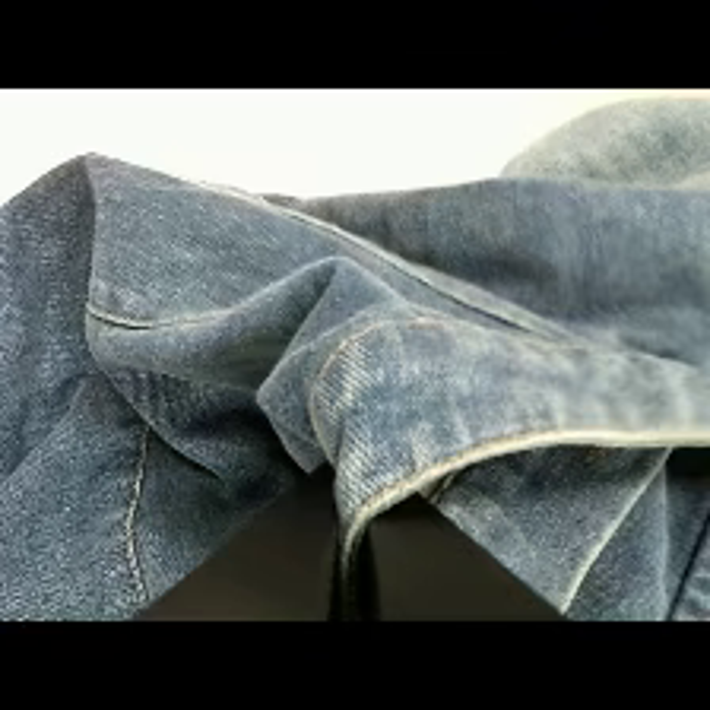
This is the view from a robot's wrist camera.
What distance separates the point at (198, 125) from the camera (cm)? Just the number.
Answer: 25
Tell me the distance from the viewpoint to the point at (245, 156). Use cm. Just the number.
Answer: 26
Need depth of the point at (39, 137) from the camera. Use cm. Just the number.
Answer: 24
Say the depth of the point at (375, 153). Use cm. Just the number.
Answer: 27
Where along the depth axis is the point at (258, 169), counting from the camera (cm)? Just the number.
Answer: 26
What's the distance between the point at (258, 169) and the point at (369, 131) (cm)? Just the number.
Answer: 4
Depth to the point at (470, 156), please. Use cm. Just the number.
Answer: 27
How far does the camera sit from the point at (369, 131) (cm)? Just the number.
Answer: 27
